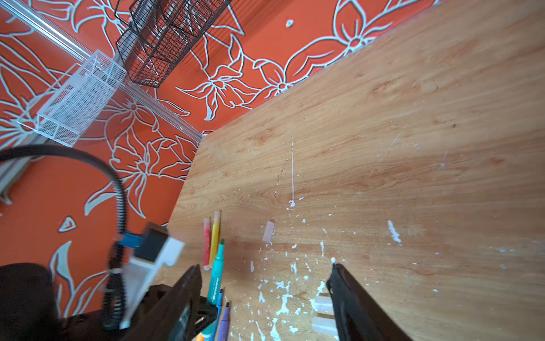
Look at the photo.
### Please tell me the depth of the surface at [362, 155] as seen from the camera. No need to be exact.
~33cm

### Find the depth of the surface at [337, 237]. No need to be exact.
~30cm

### Let me know the depth of the surface at [456, 109]. No need to be exact.
~27cm

### whether the surface at [75, 216] is farther from the viewer than the surface at [320, 272]
Reply YES or NO.
YES

### What distance separates the surface at [75, 216] from the surface at [301, 305]? No need to be exact.
~70cm

### what depth is the surface at [480, 222] at
No need to be exact.
~21cm

### Work out how far the surface at [301, 305] is from the camera's viewpoint. No need to be exact.
~29cm

